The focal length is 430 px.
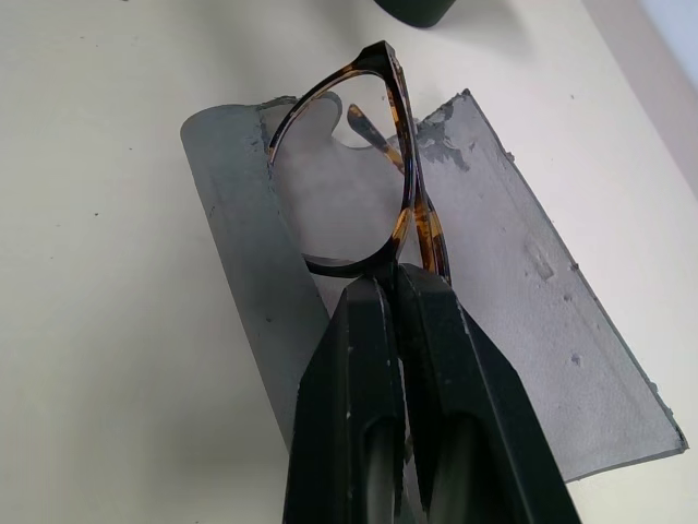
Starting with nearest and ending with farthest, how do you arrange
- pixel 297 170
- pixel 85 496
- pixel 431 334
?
1. pixel 431 334
2. pixel 85 496
3. pixel 297 170

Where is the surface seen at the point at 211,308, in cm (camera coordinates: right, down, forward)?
(-3.6, 1.2, 11.4)

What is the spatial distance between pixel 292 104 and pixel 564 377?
11.8 centimetres

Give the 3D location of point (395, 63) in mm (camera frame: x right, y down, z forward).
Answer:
(13, -52, 111)

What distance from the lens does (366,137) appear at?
0.521 ft

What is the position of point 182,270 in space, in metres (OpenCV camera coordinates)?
(-0.044, 0.002, 0.117)

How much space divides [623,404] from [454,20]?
244mm

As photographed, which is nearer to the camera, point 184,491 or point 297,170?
point 184,491

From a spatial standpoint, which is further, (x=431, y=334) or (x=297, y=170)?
(x=297, y=170)

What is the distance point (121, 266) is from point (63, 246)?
1.6cm

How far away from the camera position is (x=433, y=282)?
3.19 inches

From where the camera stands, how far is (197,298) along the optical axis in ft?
0.375

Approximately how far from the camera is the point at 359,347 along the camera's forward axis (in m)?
0.067

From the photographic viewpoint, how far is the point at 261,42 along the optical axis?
0.175m

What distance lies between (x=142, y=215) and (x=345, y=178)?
6.7 centimetres

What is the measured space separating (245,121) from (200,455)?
92 millimetres

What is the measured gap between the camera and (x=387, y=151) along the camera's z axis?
154 mm

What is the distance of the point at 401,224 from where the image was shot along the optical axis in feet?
0.358

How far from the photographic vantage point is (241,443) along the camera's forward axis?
0.107 metres

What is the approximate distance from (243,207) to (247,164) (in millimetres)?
13

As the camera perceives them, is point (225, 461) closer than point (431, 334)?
No

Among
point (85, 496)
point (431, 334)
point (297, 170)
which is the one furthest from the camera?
point (297, 170)

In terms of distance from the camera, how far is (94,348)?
106 mm
